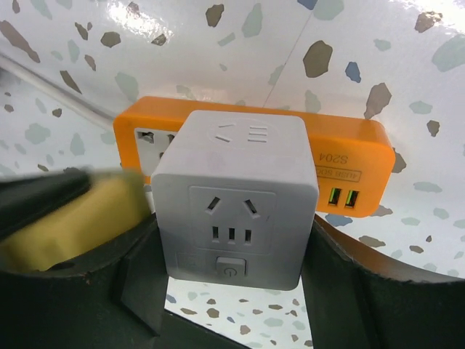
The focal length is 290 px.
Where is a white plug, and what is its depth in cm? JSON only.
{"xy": [235, 185], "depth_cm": 9.7}
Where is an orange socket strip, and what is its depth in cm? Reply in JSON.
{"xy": [354, 156], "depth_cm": 14.4}
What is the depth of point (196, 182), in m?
0.098
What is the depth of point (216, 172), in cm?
9.8
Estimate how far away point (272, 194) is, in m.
0.097
